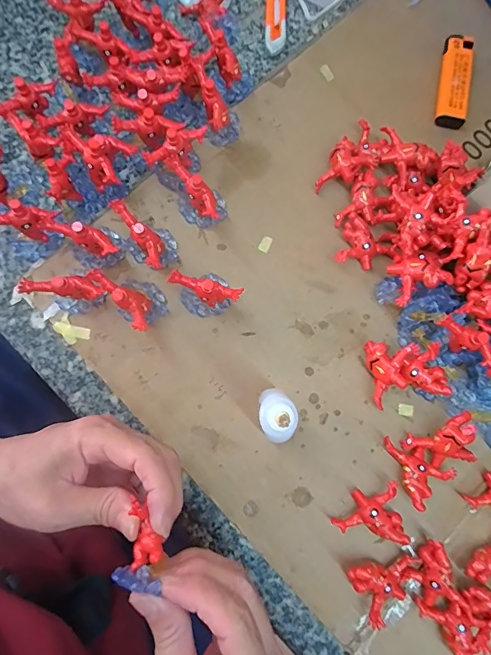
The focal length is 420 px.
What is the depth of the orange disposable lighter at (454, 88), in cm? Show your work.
Endpoints: (460, 35), (449, 129)
True size ≈ 7.9 cm
Apparent size = √((460 - 449)² + (129 - 35)²) = 95 px
Depth = focal length · true size / apparent size = 420 · 7.9 / 95 = 34.9 cm
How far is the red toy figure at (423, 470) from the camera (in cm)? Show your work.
Endpoints: (385, 437), (424, 511)
True size ≈ 5.8 cm
Apparent size = √((424 - 385)² + (511 - 437)²) = 84 px
Depth = focal length · true size / apparent size = 420 · 5.8 / 84 = 29.0 cm
